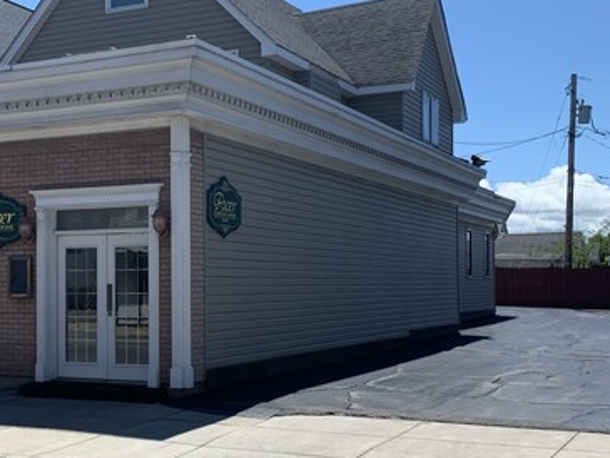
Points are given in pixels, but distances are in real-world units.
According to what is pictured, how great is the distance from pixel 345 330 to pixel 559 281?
27.6 metres

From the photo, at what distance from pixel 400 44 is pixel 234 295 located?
1326 centimetres

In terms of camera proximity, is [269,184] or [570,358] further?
[570,358]

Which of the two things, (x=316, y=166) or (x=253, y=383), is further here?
(x=316, y=166)

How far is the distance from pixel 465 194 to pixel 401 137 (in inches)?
278

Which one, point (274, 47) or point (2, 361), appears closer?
point (2, 361)

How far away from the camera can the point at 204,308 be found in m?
14.2

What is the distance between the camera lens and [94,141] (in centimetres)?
1438

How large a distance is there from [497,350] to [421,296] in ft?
11.0

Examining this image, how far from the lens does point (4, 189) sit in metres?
15.0

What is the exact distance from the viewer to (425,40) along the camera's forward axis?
26.9 meters

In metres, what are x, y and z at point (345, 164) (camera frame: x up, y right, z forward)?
(1.21, 0.74, 19.20)

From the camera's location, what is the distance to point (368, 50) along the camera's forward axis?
26.8 m

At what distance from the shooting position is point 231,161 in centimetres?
1513

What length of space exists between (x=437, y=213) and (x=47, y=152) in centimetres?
1420

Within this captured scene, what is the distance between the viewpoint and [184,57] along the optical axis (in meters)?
13.2

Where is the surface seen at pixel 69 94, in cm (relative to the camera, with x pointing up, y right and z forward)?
(193, -336, 1417)

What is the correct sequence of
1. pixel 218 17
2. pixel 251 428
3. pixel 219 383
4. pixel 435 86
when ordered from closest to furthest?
1. pixel 251 428
2. pixel 219 383
3. pixel 218 17
4. pixel 435 86

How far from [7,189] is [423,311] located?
13027 millimetres

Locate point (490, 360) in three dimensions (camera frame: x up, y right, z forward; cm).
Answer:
(-257, 359, 1996)

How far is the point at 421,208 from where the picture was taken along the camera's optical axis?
83.3ft

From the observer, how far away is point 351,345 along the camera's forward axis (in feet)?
65.5

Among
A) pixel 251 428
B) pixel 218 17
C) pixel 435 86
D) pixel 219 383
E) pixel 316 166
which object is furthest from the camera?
pixel 435 86
